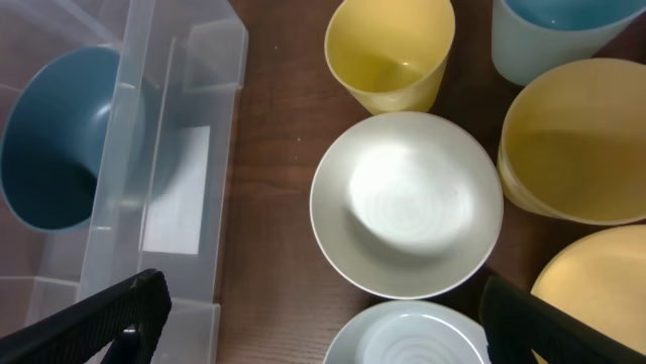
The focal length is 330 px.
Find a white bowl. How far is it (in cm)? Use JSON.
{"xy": [407, 195], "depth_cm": 24.8}
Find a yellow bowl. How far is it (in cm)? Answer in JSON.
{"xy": [590, 283], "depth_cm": 20.1}
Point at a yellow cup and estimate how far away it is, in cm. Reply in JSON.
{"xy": [389, 35], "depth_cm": 23.8}
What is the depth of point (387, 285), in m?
0.21
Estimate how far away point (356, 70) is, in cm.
23.7
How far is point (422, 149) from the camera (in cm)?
24.2
